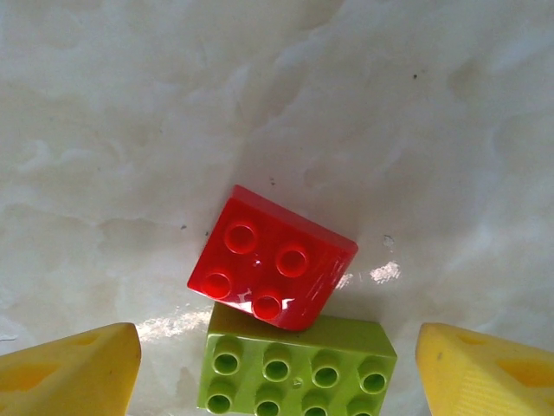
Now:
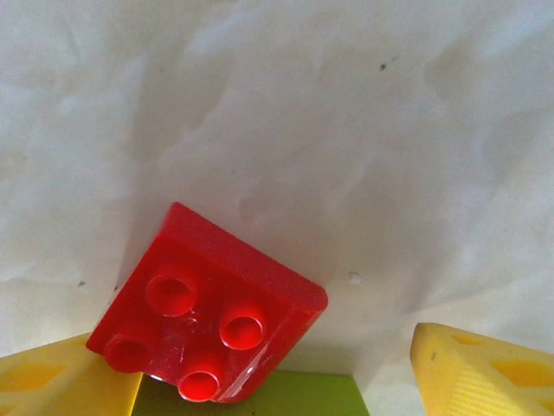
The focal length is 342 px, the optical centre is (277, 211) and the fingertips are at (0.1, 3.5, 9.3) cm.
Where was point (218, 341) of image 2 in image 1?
[276, 273]
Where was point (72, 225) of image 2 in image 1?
[183, 182]
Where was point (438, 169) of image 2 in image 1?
[457, 156]
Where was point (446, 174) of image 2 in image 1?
[463, 160]
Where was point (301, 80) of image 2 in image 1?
[354, 84]
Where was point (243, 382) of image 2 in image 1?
[297, 310]
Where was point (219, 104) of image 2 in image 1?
[295, 99]
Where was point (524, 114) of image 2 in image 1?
[526, 115]
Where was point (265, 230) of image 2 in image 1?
[319, 195]
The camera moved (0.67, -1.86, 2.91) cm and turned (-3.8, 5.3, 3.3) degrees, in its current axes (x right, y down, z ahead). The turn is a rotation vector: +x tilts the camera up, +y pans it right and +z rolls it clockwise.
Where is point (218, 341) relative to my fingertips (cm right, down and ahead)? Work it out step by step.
Match in image 1: (276, 273)
Lens distortion: small
Corrected for the turn = (276, 273) rotated by (3.8, -5.3, -3.3) degrees = (247, 251)
Parallax in y = 251 − 341 = -90 px
Pixels from centre = 251 − 211 = 40 px
Depth = (focal length × move down − pixels from centre × move ahead) / parallax = (342 × (-1.86) − 40 × 2.91) / (-90) = (-636.12 − 116.4) / (-90) = -752.52 / (-90) = 8.4 cm
Right of the camera = (x − centre x) × depth / focal length = (218 − 277) × 8.4 / 342 = -1.4 cm
Down from the camera = (y − centre y) × depth / focal length = (341 − 211) × 8.4 / 342 = 3.2 cm
Offset = (right, down, depth) − fingertips = (-1.4, 3.2, 8.4) − (0.1, 3.5, 9.3) = (-1.5, -0.3, -0.9) cm
If I closed now, would that point be between the fingertips? yes
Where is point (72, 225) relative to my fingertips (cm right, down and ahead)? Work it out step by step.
Match in image 1: (183, 182)
Lens distortion: small
Corrected for the turn = (183, 182) rotated by (3.8, -5.3, -3.3) degrees = (145, 164)
Parallax in x = 145 − 72 = 73 px
Pixels from centre = 145 − 277 = -132 px
Depth = (focal length × move right − pixels from centre × move ahead) / parallax = (342 × 0.67 − (-132) × 2.91) / 73 = (229.14 − (-384.12)) / 73 = 613.26 / 73 = 8.4 cm
Right of the camera = (x − centre x) × depth / focal length = (72 − 277) × 8.4 / 342 = -5.0 cm
Down from the camera = (y − centre y) × depth / focal length = (225 − 211) × 8.4 / 342 = 0.3 cm
Offset = (right, down, depth) − fingertips = (-5.0, 0.3, 8.4) − (0.1, 3.5, 9.3) = (-5.1, -3.2, -0.9) cm
If I closed now, would that point be between the fingertips? no
